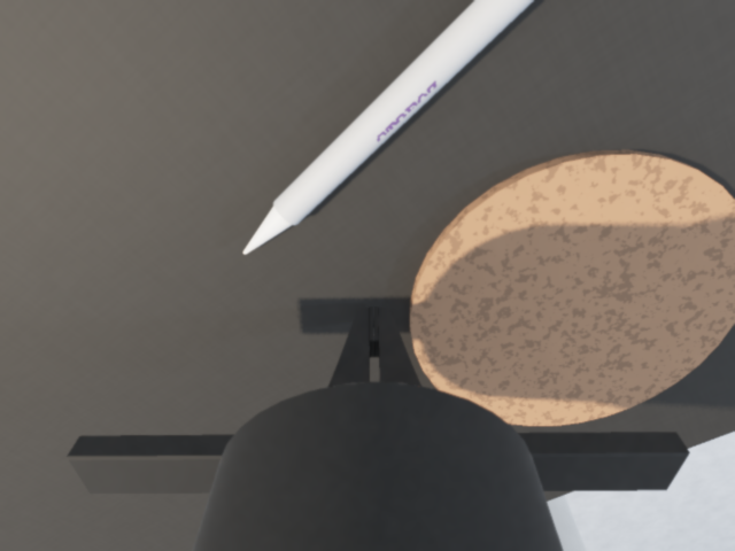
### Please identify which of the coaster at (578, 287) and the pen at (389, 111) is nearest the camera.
the pen

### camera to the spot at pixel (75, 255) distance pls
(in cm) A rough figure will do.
about 13 centimeters

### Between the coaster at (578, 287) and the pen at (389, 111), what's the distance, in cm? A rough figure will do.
about 8 centimeters

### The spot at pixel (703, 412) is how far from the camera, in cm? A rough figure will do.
about 17 centimeters

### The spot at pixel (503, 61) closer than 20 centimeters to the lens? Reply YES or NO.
YES

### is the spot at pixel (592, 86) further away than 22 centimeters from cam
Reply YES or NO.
NO

